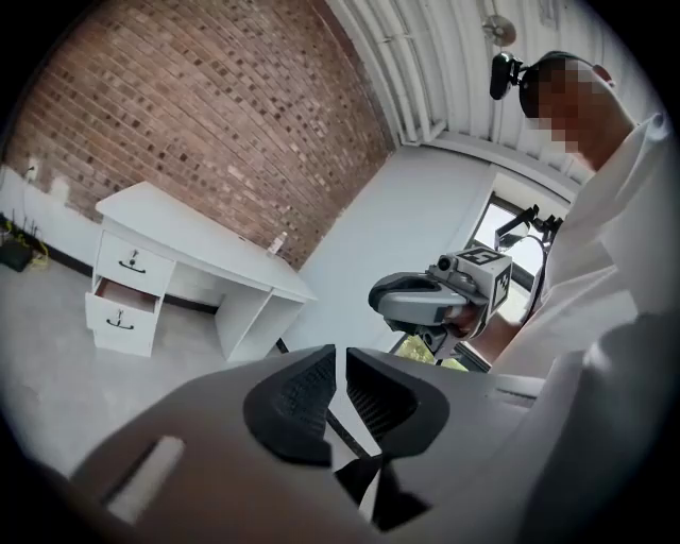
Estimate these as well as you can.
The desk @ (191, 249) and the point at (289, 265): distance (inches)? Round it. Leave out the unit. 44
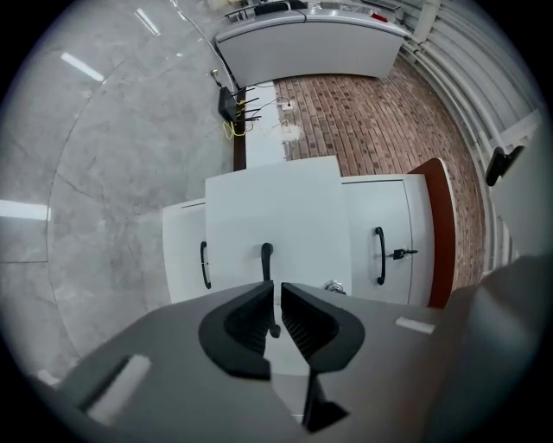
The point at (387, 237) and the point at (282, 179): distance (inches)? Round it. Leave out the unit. 10
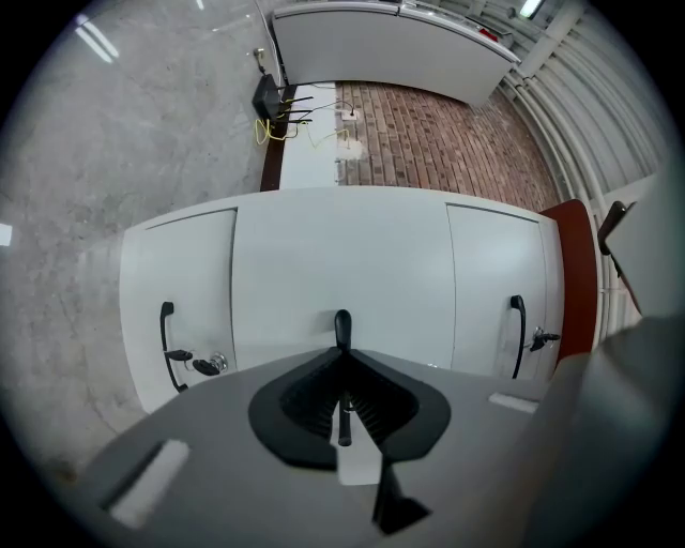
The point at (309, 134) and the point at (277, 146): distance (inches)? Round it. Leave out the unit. 8
